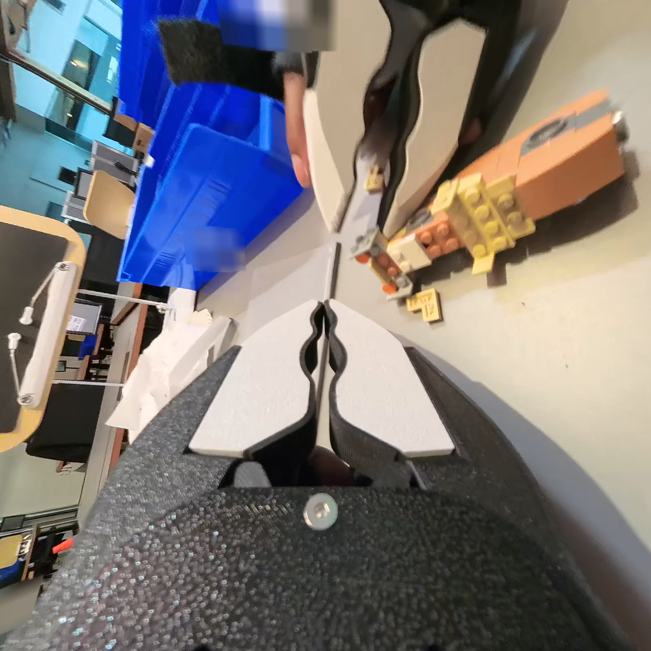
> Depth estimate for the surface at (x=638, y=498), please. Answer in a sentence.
In camera coordinates, the surface at (x=638, y=498) has a depth of 0.083 metres.
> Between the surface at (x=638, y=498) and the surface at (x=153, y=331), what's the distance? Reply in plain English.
Straight-line distance, the surface at (x=638, y=498) to the surface at (x=153, y=331): 1.914 metres.
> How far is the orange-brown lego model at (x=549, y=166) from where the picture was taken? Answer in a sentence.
The z-distance from the camera to the orange-brown lego model at (x=549, y=166) is 0.090 metres.
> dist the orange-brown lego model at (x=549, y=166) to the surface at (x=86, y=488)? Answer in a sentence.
The distance separating the orange-brown lego model at (x=549, y=166) and the surface at (x=86, y=488) is roughly 2.306 metres.
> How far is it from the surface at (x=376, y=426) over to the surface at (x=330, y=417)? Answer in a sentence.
Measured in 3D, the distance from the surface at (x=376, y=426) to the surface at (x=330, y=417) is 0.013 metres.
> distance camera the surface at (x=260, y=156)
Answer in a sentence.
Relative to the camera, the surface at (x=260, y=156) sits at a depth of 0.218 metres.
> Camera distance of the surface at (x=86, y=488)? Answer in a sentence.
Looking through the camera, the surface at (x=86, y=488) is about 1.580 metres away.
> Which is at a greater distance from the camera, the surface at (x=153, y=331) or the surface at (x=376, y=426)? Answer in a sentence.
Between the surface at (x=153, y=331) and the surface at (x=376, y=426), the greater distance from the camera belongs to the surface at (x=153, y=331).
